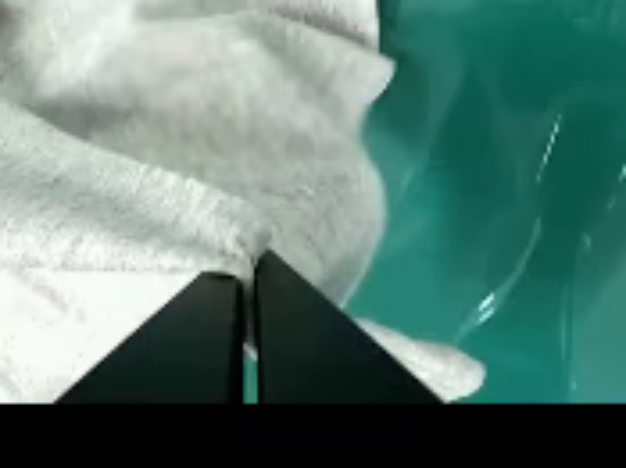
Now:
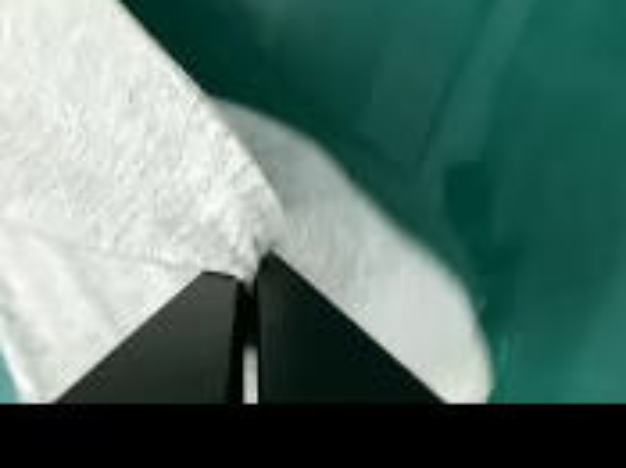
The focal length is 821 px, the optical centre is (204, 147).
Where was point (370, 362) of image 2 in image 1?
on the gripper
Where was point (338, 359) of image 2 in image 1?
on the gripper
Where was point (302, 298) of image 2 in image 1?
on the gripper
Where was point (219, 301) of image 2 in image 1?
on the gripper
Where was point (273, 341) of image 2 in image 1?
on the gripper
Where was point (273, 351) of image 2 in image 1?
on the gripper
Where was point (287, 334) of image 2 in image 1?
on the gripper
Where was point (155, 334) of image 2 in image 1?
on the gripper
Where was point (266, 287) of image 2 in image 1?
on the gripper
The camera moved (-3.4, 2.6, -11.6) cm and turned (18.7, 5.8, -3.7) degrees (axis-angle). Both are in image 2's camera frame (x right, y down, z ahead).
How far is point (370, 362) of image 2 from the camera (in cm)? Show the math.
In image 1: it moves with the camera, so can't triangulate
Estimated depth: about 11.6 cm
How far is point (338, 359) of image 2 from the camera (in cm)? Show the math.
In image 1: it moves with the camera, so can't triangulate
Estimated depth: about 11.6 cm
